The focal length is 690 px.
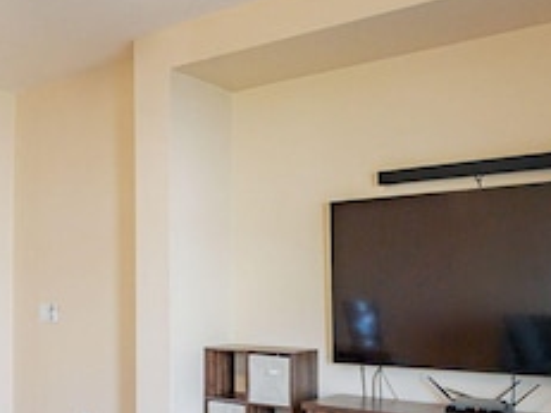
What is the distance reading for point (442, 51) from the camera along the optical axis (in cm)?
384

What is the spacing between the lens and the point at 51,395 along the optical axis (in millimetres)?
4787

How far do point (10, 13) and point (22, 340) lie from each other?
2.50m

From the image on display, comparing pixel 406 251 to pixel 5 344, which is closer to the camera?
pixel 406 251

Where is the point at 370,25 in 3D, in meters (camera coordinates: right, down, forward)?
(0.43, -0.85, 3.49)

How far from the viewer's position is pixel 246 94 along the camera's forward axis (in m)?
4.49

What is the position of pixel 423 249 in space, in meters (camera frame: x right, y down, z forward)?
(0.73, 0.23, 3.67)

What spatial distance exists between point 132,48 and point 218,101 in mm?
625

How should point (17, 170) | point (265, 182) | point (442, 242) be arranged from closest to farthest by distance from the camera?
point (442, 242), point (265, 182), point (17, 170)

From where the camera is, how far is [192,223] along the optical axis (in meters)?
4.12

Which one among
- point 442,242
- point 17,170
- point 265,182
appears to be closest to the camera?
point 442,242

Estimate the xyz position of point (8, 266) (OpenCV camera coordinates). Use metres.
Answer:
(-2.06, 0.46, 5.09)

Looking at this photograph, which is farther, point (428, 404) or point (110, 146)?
point (110, 146)

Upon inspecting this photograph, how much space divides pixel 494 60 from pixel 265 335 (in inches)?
77.4

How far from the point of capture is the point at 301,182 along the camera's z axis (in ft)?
13.9

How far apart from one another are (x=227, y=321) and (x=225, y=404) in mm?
585

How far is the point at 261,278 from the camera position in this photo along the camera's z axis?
170 inches

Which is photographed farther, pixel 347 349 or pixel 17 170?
pixel 17 170

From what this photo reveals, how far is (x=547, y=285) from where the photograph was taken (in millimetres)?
3342

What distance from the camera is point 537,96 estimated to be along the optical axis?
11.8ft

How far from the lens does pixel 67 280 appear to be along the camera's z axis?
478 centimetres

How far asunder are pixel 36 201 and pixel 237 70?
195cm

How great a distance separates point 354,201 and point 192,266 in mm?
1007
